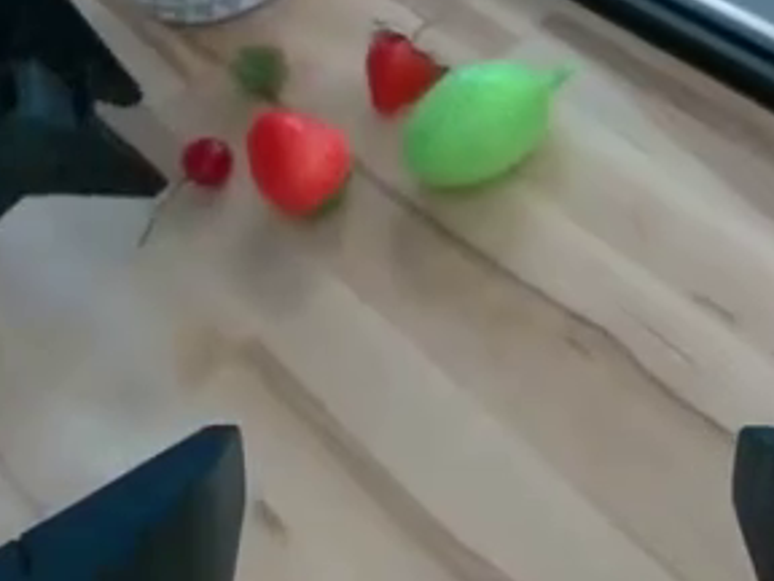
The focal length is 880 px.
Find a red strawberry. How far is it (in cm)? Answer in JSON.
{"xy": [401, 71], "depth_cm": 41.2}
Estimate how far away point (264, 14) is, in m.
0.482
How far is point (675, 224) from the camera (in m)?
0.371
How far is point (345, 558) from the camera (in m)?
0.338
